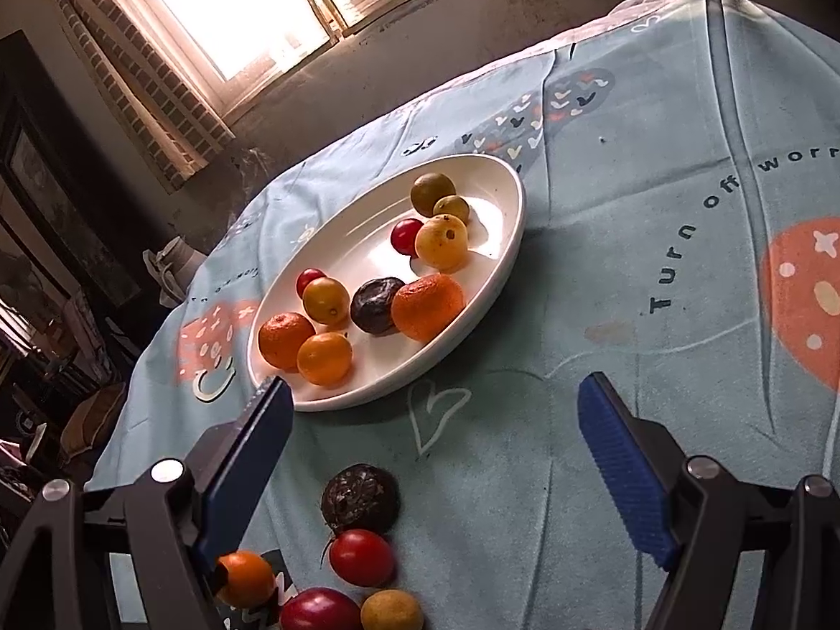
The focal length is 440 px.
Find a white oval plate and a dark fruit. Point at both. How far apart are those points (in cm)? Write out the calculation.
White oval plate: pixel (355, 251), depth ≈ 41.7 cm
Dark fruit: pixel (370, 305), depth ≈ 29.5 cm
Offset across the image ≈ 5.3 cm
Depth offset = 41.7 − 29.5 = 12.2 cm
Straight-line distance = √(offset across the image² + depth offset²) = √(5.3² + 12.2²) = 13.3 cm
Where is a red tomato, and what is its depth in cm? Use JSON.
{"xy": [362, 559], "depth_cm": 17.1}
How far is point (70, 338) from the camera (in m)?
1.964
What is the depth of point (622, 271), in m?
0.230
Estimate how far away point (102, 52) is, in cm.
90.3
